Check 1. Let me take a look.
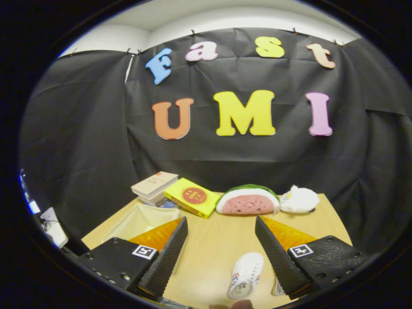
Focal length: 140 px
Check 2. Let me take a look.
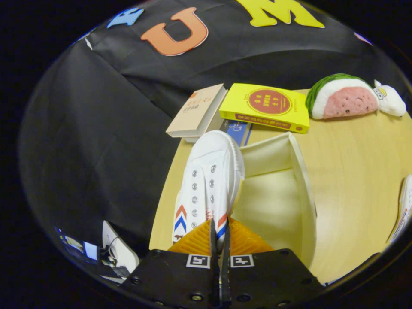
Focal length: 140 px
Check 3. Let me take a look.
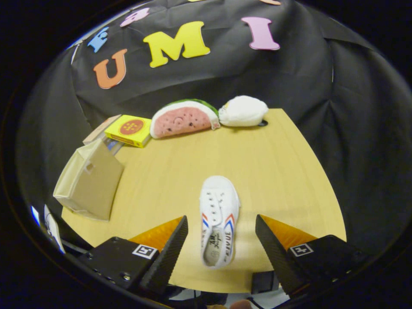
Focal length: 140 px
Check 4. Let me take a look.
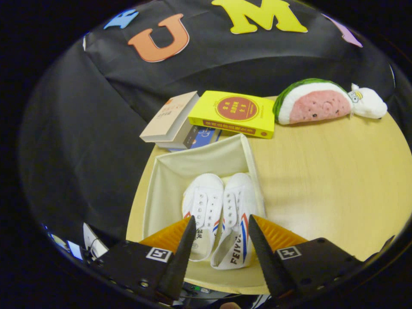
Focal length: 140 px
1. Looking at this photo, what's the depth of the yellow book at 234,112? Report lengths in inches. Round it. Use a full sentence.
From where the picture was taken, the yellow book at 234,112 is about 16in away.
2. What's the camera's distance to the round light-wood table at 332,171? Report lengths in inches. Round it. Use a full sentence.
The round light-wood table at 332,171 sits 9in from the camera.
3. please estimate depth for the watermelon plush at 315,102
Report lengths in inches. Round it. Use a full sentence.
The distance from the camera to the watermelon plush at 315,102 is 11in.
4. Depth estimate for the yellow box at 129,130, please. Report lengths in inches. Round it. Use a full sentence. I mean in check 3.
The range from the camera to the yellow box at 129,130 is 24in.
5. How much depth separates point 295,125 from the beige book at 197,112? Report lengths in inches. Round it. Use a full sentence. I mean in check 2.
The extra depth of the beige book at 197,112 over point 295,125 is 6in.
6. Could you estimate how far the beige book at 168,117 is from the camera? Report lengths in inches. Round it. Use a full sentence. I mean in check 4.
The depth of the beige book at 168,117 is 19in.
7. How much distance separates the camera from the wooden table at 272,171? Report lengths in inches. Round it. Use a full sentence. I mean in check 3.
The picture puts the wooden table at 272,171 at a depth of 13in.
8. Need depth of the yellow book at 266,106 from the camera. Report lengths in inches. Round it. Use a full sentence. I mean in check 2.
From the lens, the yellow book at 266,106 is about 14in away.
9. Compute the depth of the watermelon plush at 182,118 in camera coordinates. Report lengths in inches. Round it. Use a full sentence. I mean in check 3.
The distance between the lens and the watermelon plush at 182,118 is 21in.
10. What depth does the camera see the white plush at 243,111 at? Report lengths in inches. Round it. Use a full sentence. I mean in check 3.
The camera sees the white plush at 243,111 at a depth of 18in.
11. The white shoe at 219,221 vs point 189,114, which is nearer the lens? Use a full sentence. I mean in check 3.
Between point 189,114 and the white shoe at 219,221, the nearer to the camera turns out to be the white shoe at 219,221.
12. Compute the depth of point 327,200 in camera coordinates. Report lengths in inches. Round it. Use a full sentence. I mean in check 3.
The camera sees point 327,200 at a depth of 9in.
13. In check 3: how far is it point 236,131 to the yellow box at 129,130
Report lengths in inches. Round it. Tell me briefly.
Straight-line distance, point 236,131 to the yellow box at 129,130: 20in.
